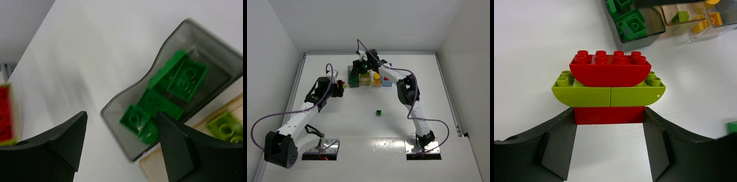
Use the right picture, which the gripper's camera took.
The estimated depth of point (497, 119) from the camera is two hundred sixty-five millimetres.
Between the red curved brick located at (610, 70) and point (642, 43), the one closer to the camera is the red curved brick located at (610, 70).
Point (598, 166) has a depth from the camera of two hundred seventy-five millimetres.
